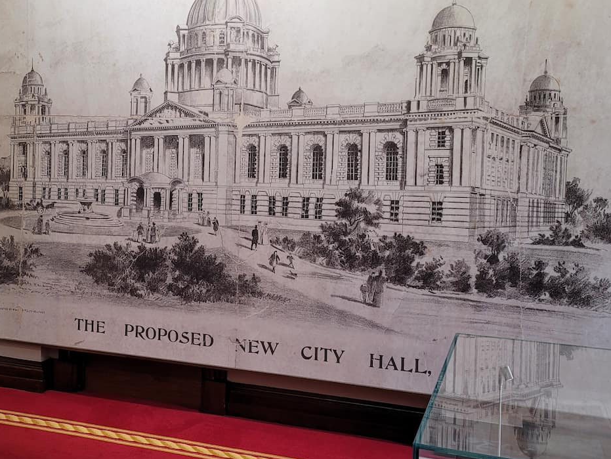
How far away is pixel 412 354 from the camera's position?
482cm

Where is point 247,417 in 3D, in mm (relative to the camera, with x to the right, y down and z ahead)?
(-437, 1389, 5318)

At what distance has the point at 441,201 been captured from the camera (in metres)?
4.72

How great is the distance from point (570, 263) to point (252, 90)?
7.76 ft

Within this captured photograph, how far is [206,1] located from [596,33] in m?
2.58

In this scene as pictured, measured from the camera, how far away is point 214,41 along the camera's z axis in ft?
16.5

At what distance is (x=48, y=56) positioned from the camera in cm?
545

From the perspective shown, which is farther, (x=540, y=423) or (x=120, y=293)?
(x=120, y=293)

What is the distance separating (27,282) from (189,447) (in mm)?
2005

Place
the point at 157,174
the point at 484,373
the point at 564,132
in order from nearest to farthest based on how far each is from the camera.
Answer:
the point at 484,373 < the point at 564,132 < the point at 157,174

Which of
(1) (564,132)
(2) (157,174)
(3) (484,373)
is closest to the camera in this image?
(3) (484,373)

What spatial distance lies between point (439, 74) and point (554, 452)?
10.5 feet

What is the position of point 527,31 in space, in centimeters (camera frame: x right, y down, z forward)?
(137, -122, 449)

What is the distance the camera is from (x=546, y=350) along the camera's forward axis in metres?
2.77

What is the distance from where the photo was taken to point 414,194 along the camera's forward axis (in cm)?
477

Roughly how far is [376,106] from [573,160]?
49.4 inches

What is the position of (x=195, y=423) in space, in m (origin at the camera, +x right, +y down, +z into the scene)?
(-0.80, 1.39, 5.16)

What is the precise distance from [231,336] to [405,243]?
4.67 feet

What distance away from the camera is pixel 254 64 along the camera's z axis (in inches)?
197

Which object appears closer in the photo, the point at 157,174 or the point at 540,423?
the point at 540,423

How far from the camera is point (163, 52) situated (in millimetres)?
5191

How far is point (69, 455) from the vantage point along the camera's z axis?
14.6ft

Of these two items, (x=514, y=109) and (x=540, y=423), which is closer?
(x=540, y=423)
